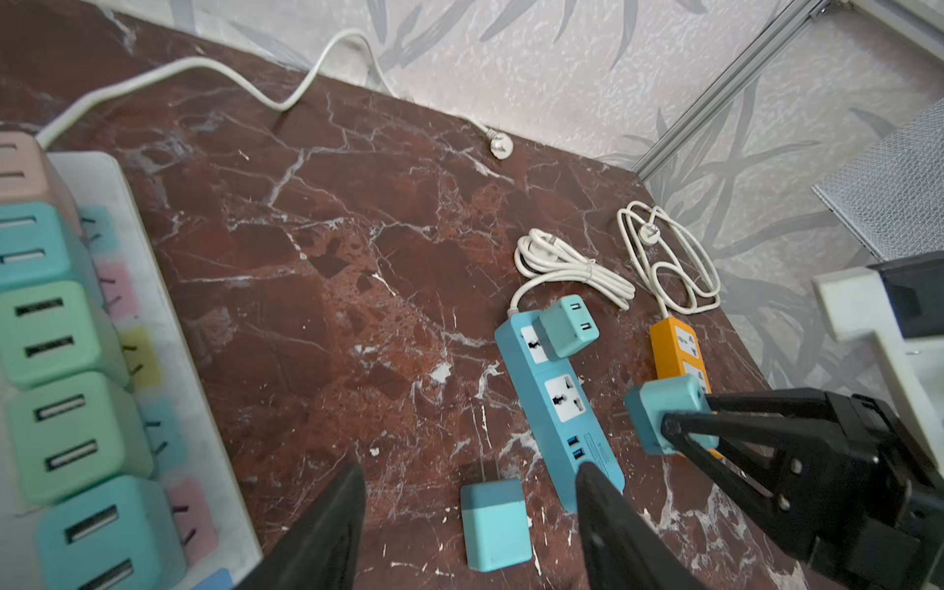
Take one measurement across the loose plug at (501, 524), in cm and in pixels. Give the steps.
Real span ≈ 4.5 cm
Edge pixels: (463, 529), (528, 522)
Span in pixels = √((528 − 463)² + (529 − 522)²) = 65 px
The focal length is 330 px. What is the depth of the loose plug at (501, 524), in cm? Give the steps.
Depth = focal length × real span / span in pixels = 330 × 4.5 / 65 = 22.8 cm
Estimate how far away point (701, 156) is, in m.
0.677
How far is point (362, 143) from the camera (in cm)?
38.2
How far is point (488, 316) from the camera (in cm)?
33.9
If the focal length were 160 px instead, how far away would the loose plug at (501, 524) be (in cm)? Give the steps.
Depth = focal length × real span / span in pixels = 160 × 4.5 / 65 = 11.1 cm
